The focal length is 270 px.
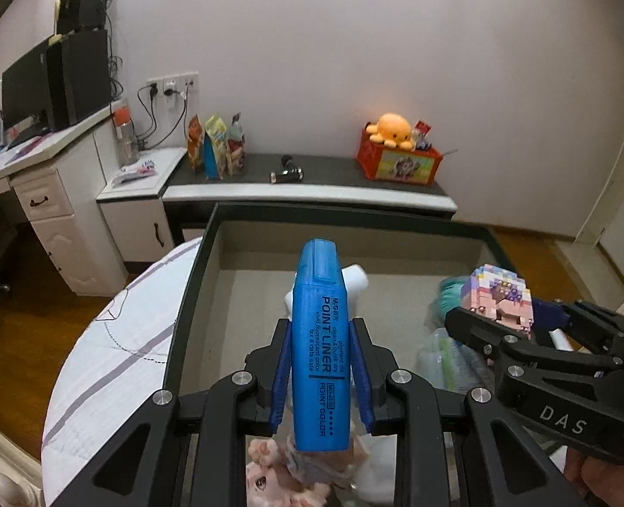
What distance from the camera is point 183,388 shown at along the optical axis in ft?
0.413

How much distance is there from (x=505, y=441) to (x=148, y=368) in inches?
8.31

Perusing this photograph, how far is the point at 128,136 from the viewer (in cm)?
85.2

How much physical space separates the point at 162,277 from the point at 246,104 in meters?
0.992

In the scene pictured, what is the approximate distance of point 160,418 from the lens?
5.3cm

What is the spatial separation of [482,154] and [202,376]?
161.3 cm

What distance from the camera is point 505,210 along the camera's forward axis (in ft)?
4.957

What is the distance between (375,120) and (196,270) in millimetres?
1150

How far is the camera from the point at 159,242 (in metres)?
0.943

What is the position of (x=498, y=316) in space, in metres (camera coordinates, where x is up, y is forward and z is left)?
(-0.034, 0.119, -0.103)

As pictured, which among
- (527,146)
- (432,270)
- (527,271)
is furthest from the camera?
(527,271)

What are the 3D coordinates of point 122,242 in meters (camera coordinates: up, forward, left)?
(0.052, 0.915, 0.795)

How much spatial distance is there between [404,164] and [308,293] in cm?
105.2

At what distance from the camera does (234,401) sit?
0.065 metres

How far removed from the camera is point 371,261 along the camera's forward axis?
25.6 cm

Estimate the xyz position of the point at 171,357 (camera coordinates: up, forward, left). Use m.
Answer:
(-0.055, 0.120, 0.075)

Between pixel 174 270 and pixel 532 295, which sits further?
pixel 532 295

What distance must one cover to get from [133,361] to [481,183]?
1741 millimetres

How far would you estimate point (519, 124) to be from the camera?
105.8 cm

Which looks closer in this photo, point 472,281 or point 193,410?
point 193,410

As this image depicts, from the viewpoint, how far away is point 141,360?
6.34 inches

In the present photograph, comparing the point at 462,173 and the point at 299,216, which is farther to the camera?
the point at 462,173

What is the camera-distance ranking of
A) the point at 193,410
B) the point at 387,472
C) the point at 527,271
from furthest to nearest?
the point at 527,271, the point at 387,472, the point at 193,410
